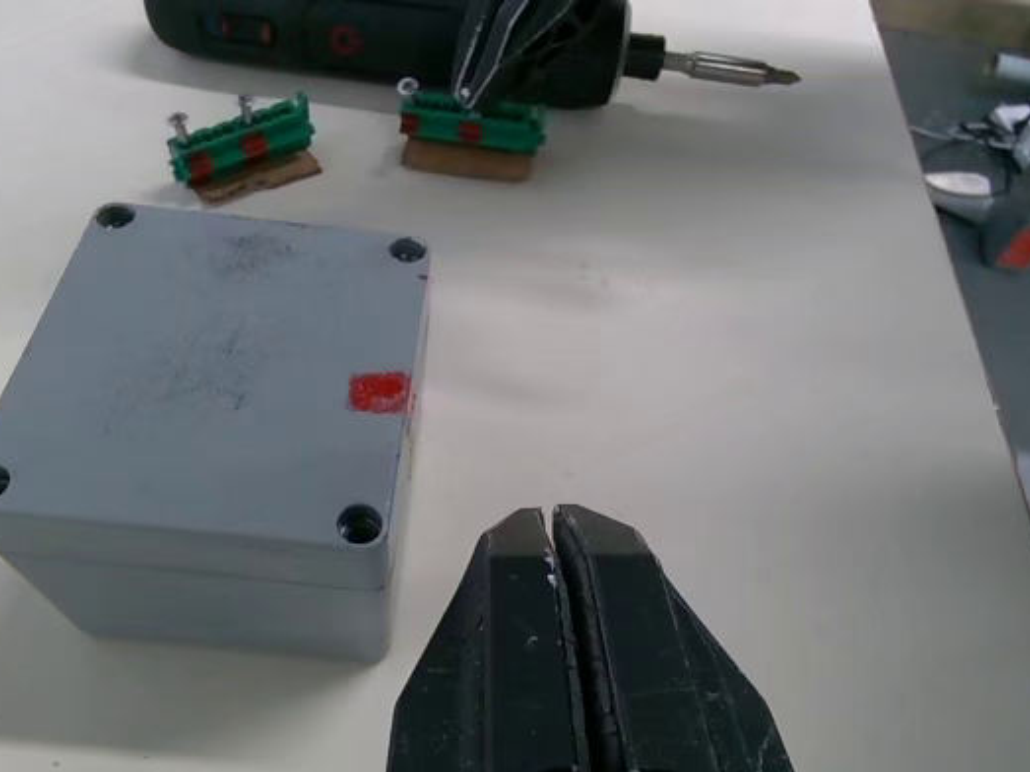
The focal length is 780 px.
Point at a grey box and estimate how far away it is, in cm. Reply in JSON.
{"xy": [188, 467], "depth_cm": 12.9}
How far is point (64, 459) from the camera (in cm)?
12.7
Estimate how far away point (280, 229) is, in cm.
16.4
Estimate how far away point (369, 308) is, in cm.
15.5
